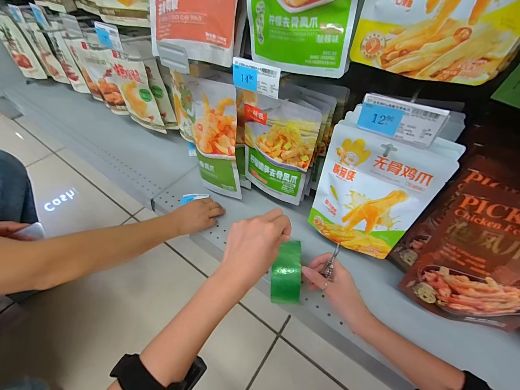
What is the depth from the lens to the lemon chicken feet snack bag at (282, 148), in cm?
50.1
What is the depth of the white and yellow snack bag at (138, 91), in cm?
72.7
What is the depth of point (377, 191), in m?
0.386
